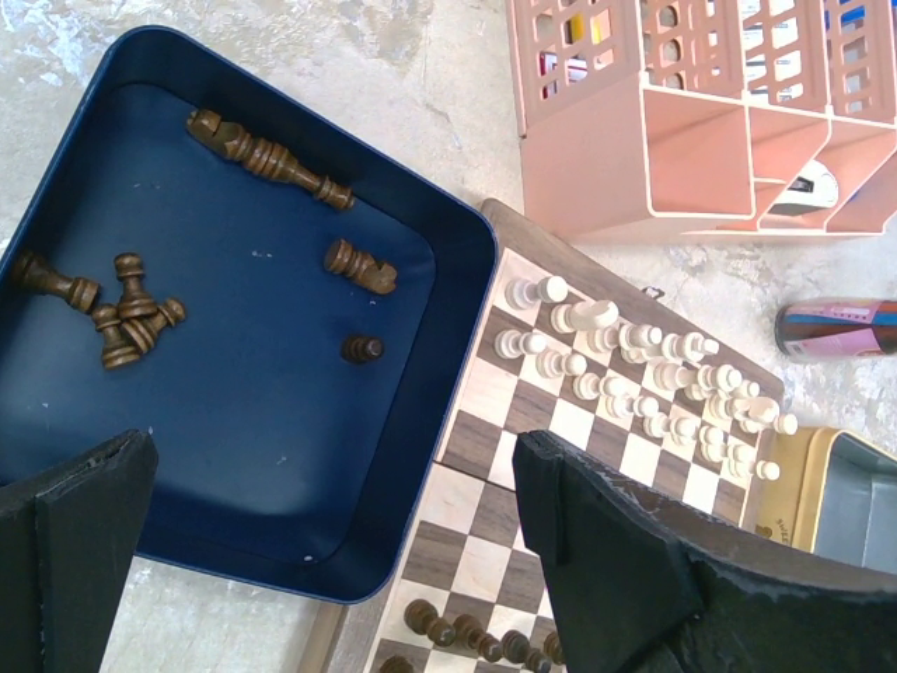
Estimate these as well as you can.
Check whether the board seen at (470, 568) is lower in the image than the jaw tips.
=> Yes.
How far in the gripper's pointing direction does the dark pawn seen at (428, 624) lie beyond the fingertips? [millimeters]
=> 12 mm ahead.
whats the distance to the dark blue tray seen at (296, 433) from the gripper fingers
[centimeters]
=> Roughly 15 cm.
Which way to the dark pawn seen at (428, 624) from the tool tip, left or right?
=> Should be right.
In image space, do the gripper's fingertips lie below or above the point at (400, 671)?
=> The gripper's fingertips appear above the point at (400, 671) in the camera image.
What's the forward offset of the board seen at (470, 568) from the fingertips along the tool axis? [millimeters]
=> Still 42 mm.
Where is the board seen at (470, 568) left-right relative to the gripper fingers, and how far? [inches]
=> Roughly 2 in right for the board seen at (470, 568).
